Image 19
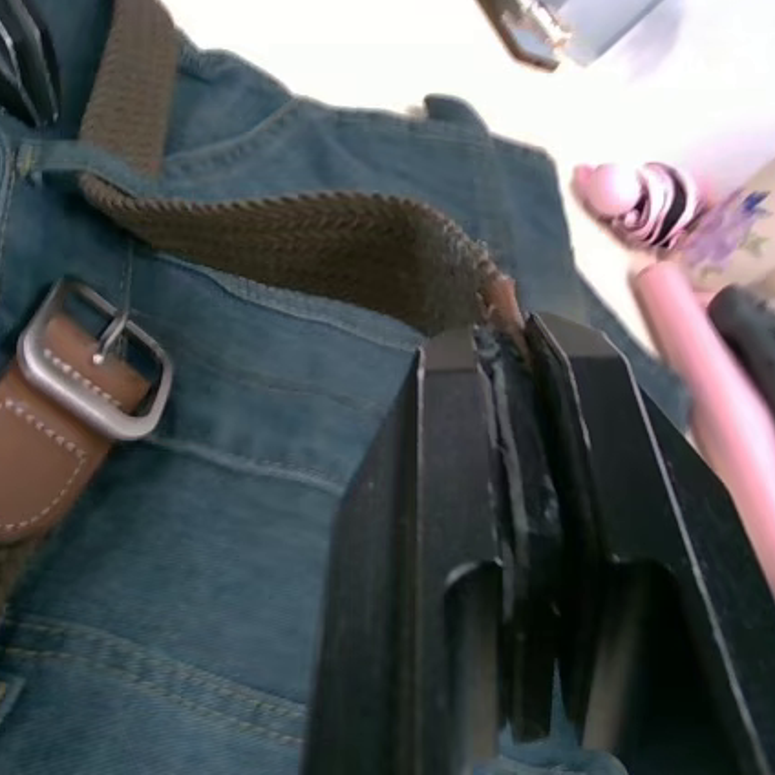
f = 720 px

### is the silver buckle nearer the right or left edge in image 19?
left

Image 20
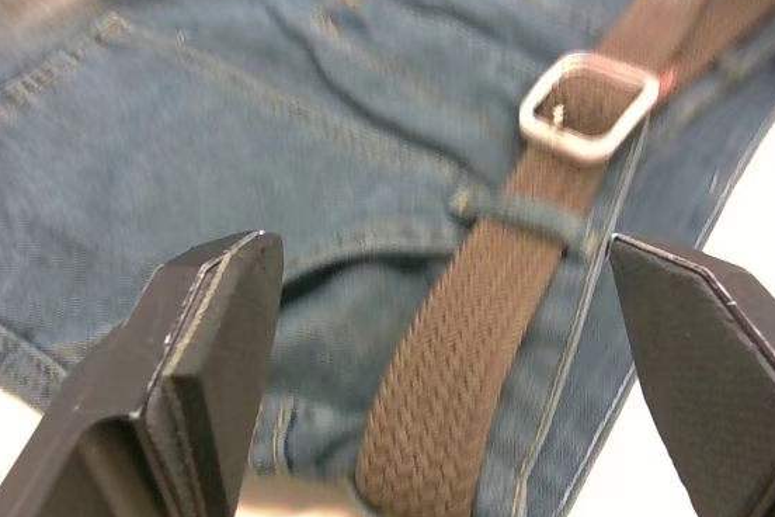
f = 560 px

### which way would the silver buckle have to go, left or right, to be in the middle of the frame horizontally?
left

